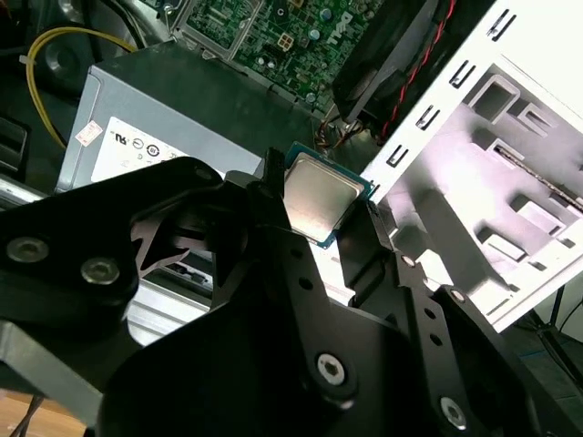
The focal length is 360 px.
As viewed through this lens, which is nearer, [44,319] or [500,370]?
[44,319]

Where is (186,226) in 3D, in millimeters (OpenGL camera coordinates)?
(-30, -3, -105)

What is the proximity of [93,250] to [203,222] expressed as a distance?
39 mm

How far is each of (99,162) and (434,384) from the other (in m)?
0.193

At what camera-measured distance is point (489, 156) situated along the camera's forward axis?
13.66 inches

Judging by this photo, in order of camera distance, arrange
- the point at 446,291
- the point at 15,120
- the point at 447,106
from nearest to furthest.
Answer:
the point at 446,291 < the point at 447,106 < the point at 15,120

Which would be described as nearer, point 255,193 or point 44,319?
point 44,319

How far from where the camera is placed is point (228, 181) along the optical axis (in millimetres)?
117

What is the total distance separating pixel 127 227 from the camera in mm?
78

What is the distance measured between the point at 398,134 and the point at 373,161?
17mm

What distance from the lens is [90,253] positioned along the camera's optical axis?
0.068 metres

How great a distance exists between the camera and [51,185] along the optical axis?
20.9 cm

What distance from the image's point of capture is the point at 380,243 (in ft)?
0.410

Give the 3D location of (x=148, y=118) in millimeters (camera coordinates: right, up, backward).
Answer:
(-73, 50, -183)

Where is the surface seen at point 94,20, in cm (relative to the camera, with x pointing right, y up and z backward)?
(-16.2, 16.2, -29.4)

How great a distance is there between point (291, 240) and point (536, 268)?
1.470ft

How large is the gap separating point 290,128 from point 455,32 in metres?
0.130

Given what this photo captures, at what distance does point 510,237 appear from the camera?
15.49 inches

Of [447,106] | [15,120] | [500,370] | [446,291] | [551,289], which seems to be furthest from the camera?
[551,289]

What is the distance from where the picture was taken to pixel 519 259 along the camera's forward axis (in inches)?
15.67

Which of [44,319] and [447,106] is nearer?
[44,319]

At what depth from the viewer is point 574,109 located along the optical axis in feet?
1.065

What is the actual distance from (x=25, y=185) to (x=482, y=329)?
22.9cm
